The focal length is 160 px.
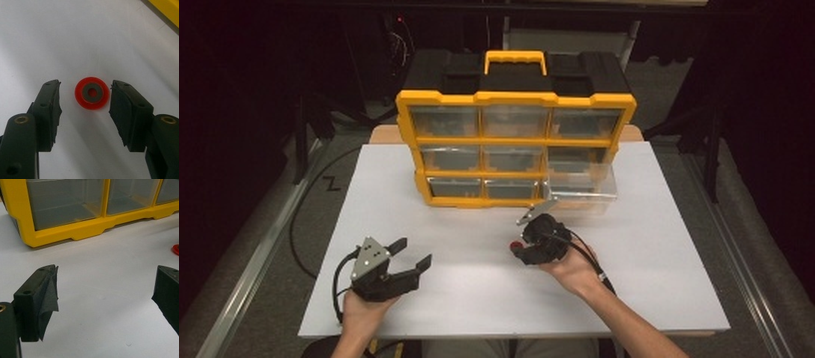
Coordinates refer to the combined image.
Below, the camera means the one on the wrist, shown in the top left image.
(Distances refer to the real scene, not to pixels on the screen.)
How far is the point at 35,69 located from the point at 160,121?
0.378 ft

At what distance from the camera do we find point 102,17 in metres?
0.17

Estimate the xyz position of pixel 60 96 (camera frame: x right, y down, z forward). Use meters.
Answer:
(-0.026, 0.006, 0.144)

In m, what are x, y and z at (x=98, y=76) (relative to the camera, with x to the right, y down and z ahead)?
(0.008, -0.012, 0.153)

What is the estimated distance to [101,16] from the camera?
6.76 inches

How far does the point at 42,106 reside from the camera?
75 mm

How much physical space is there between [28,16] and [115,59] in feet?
0.33

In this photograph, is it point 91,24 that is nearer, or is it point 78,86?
point 78,86

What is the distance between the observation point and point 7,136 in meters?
0.06

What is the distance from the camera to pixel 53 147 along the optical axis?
0.432 feet

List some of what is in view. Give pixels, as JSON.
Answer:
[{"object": "small red ring", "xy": [92, 92]}]

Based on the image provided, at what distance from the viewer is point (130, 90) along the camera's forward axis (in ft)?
0.30

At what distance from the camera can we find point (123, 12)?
0.576 ft

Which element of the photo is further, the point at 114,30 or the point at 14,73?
the point at 114,30

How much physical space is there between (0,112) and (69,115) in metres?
0.06

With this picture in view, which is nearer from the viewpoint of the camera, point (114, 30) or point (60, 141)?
point (60, 141)

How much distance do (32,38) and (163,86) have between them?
0.13 m

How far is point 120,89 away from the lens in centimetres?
9.4
